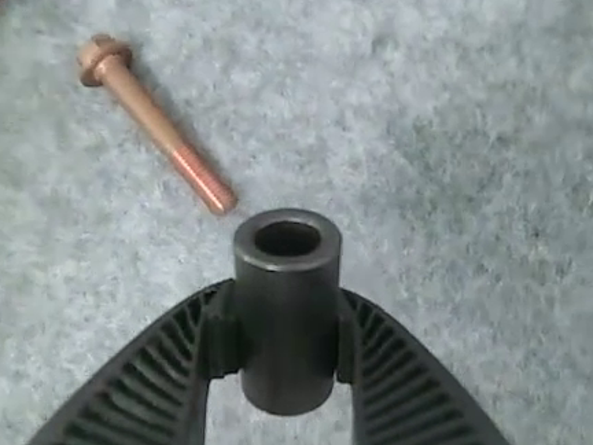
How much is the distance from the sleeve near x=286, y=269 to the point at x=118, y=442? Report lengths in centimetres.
3.6
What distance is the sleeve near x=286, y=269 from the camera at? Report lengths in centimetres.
10.4
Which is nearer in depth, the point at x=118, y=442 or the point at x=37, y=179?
point at x=118, y=442
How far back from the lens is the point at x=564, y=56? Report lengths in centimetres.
20.0
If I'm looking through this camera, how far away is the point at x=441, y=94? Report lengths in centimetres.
20.6
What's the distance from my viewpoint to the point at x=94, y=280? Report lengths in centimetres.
21.6
